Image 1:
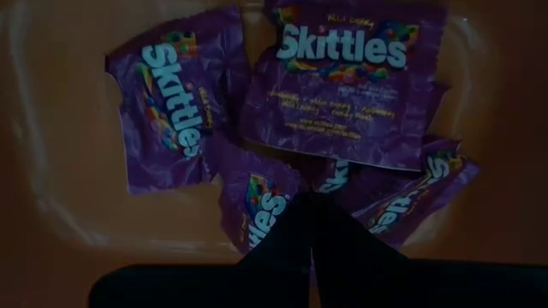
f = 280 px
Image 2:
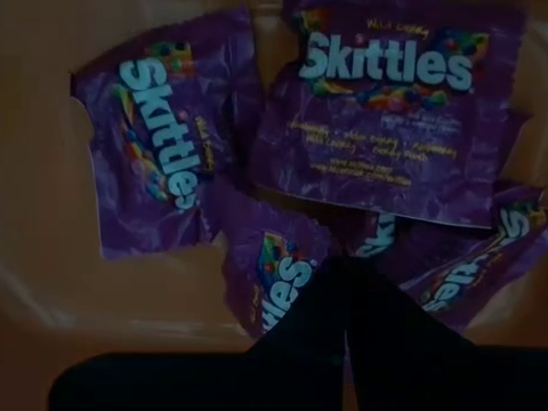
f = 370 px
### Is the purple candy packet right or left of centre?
left

